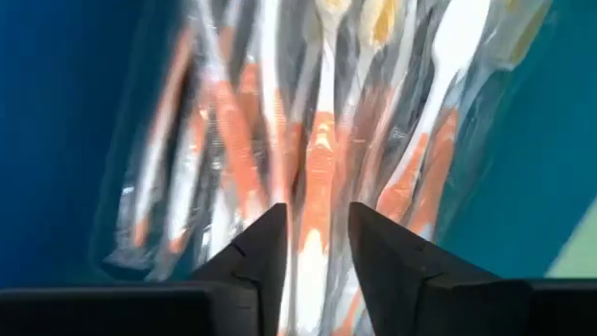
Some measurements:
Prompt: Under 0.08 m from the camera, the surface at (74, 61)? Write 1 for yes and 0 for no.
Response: 0

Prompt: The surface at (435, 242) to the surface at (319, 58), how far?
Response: 0.091 m

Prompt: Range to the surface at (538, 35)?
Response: 0.114 m

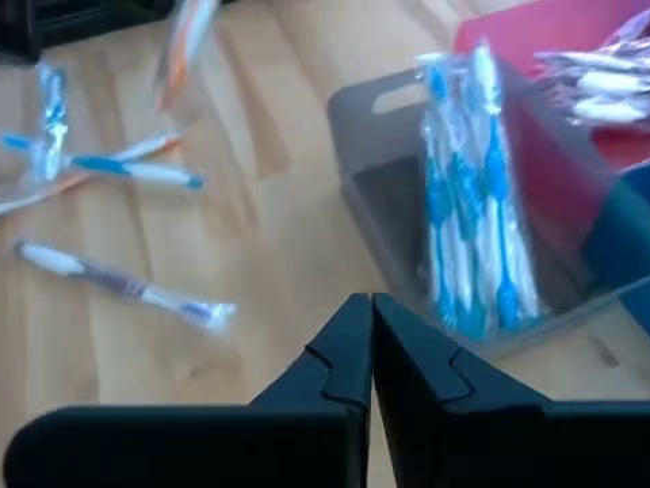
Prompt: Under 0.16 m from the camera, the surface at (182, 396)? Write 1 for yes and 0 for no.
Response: 0

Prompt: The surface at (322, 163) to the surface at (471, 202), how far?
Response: 0.145 m

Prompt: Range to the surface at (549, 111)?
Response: 0.288 m

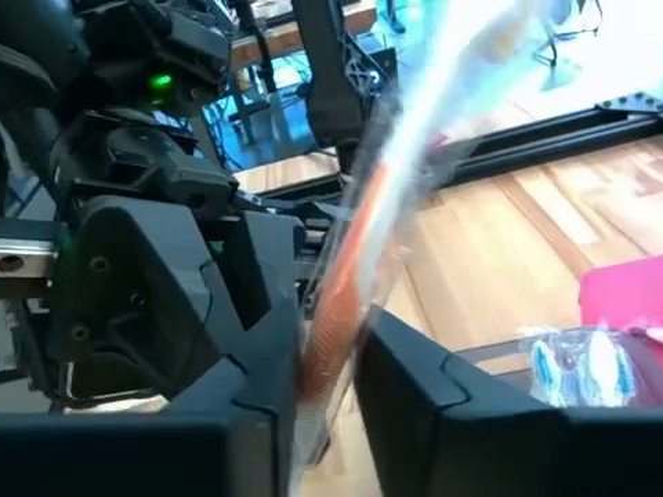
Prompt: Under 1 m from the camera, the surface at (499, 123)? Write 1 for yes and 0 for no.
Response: 1

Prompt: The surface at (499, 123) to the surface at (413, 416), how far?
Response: 0.673 m

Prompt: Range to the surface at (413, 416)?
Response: 0.069 m

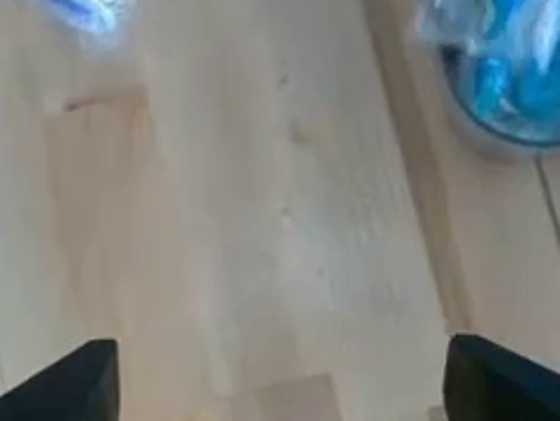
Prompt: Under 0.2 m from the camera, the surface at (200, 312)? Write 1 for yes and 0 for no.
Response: 0

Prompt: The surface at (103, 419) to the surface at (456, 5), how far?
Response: 0.195 m

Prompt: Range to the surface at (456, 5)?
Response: 0.247 m

